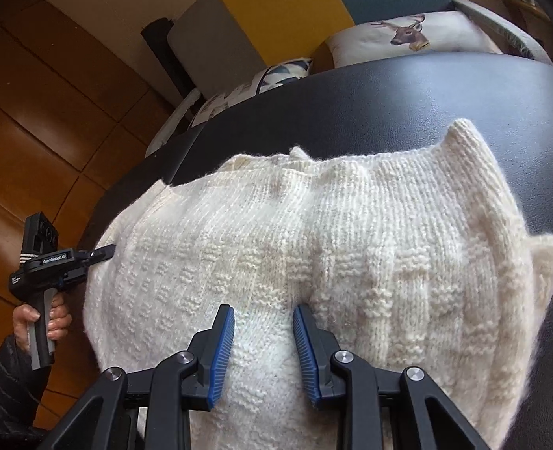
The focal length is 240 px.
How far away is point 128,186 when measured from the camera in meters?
0.70

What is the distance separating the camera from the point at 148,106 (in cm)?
130.4

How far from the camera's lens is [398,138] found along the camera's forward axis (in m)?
0.22

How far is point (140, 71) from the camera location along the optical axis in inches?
47.02

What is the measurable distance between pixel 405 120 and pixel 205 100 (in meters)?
1.09

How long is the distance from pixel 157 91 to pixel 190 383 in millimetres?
1809

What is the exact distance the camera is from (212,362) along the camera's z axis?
0.236ft

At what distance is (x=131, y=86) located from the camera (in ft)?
3.89

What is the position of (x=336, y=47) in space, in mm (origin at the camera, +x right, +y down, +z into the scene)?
(193, -552, 585)

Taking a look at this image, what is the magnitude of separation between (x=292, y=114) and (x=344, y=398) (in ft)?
1.20

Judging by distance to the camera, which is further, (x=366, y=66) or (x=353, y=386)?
(x=366, y=66)

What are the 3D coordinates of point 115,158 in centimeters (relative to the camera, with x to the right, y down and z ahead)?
(-91.3, -40.1, 113.1)

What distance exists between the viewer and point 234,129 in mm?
431

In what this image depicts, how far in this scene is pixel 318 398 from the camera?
0.202 feet

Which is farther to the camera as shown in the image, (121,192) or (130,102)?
(130,102)

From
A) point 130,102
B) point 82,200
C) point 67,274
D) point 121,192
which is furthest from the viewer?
point 130,102

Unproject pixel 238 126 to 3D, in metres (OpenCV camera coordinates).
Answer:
(-0.070, -0.187, 0.431)

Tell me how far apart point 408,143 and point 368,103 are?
0.10m

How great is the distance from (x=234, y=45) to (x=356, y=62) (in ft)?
1.75

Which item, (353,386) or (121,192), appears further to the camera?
(121,192)

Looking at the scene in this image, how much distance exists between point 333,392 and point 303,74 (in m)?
0.92

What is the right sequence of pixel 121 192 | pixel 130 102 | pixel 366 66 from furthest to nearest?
pixel 130 102 → pixel 121 192 → pixel 366 66

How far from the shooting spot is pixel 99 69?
3.182 ft
